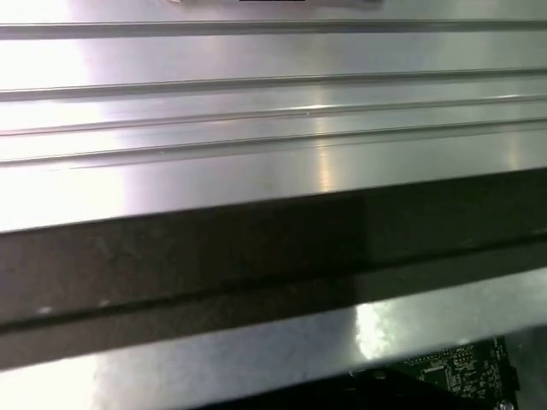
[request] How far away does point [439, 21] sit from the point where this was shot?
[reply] 0.236 metres
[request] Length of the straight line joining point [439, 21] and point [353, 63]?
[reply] 0.076 metres
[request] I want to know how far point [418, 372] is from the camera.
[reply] 0.192 metres
